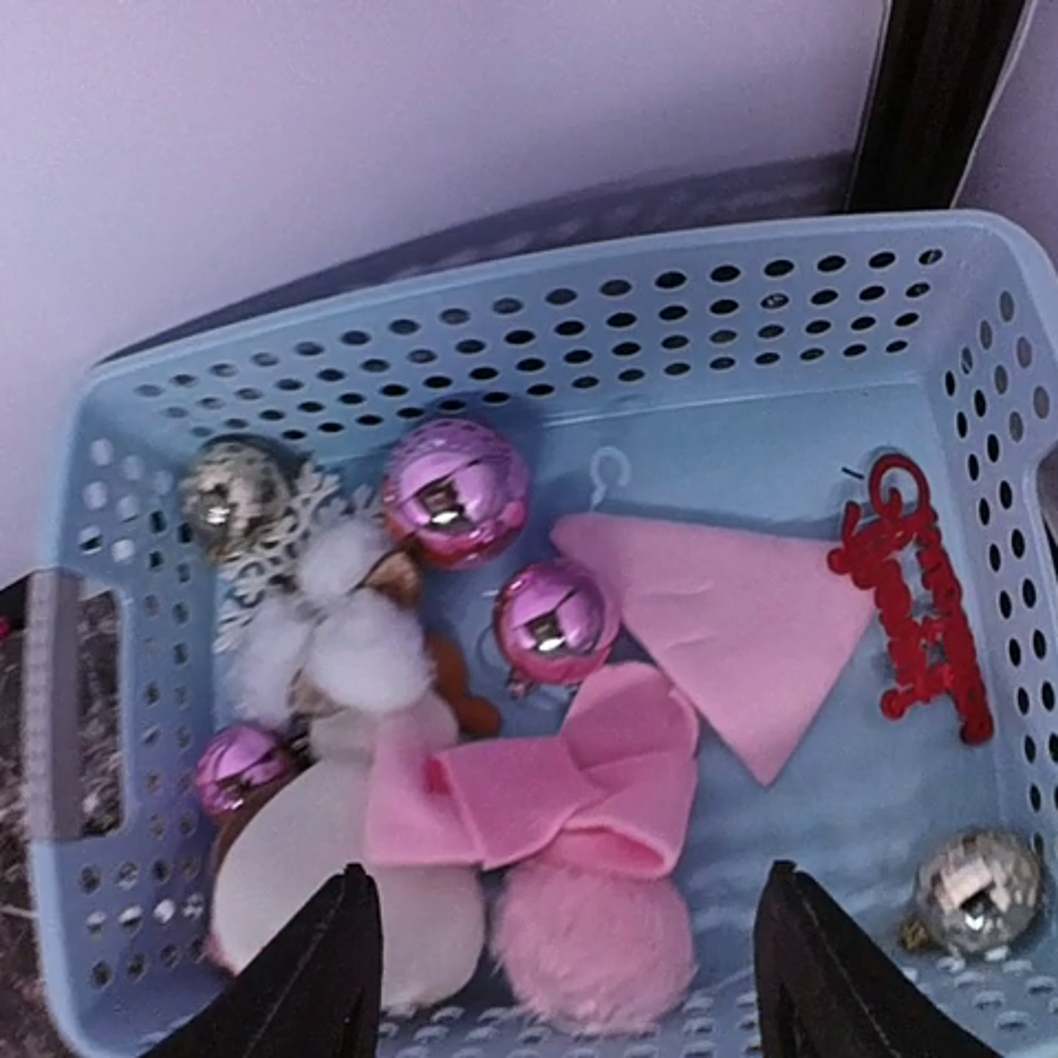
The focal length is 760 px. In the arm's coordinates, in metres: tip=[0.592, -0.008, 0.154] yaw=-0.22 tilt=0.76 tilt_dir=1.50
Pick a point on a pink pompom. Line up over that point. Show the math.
Pink pompom: pixel (594, 948)
Where the gripper would land: (624, 840)
Error right in the picture ≈ -0.007 m
Error up in the picture ≈ -0.028 m
Picture right, in the arm's axes = (cos(yaw), sin(yaw)) = (cos(-0.22), sin(-0.22)) = (0.976, -0.218)
Picture up, in the arm's axes = (-sin(yaw), cos(yaw)) = (0.218, 0.976)
Move = error right × picture right + error up × picture up = -0.007 × (0.976, -0.218) + (-0.028) × (0.218, 0.976) = (-0.013, -0.026) m
Target = tip + move = (0.592, -0.008) + (-0.013, -0.026) = (0.579, -0.034) m
Distance to move = √((-0.013)² + (-0.026)²) = 0.029 m
Lined up before moving (within 0.02 m)? 0.029 ≥ 0.02, so no
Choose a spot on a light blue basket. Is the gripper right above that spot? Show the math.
Light blue basket: pixel (746, 362)
Where the gripper would land: (624, 840)
Error right in the picture ≈ 0.042 m
Error up in the picture ≈ 0.143 m
Picture right, in the arm's axes = (cos(yaw), sin(yaw)) = (cos(-0.22), sin(-0.22)) = (0.976, -0.218)
Picture up, in the arm's axes = (-sin(yaw), cos(yaw)) = (0.218, 0.976)
Move = error right × picture right + error up × picture up = 0.042 × (0.976, -0.218) + 0.143 × (0.218, 0.976) = (0.072, 0.130) m
Target = tip + move = (0.592, -0.008) + (0.072, 0.130) = (0.664, 0.122) m
Distance to move = √(0.072² + 0.130²) = 0.149 m
Lined up (within 0.02 m)? 0.149 ≥ 0.02, so no
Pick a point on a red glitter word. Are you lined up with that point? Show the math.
Red glitter word: pixel (931, 649)
Where the gripper would land: (624, 840)
Error right in the picture ≈ 0.097 m
Error up in the picture ≈ 0.051 m
Picture right, in the arm's axes = (cos(yaw), sin(yaw)) = (cos(-0.22), sin(-0.22)) = (0.976, -0.218)
Picture up, in the arm's axes = (-sin(yaw), cos(yaw)) = (0.218, 0.976)
Move = error right × picture right + error up × picture up = 0.097 × (0.976, -0.218) + 0.051 × (0.218, 0.976) = (0.106, 0.029) m
Target = tip + move = (0.592, -0.008) + (0.106, 0.029) = (0.698, 0.021) m
Distance to move = √(0.106² + 0.029²) = 0.110 m
Lined up (within 0.02 m)? 0.110 ≥ 0.02, so no
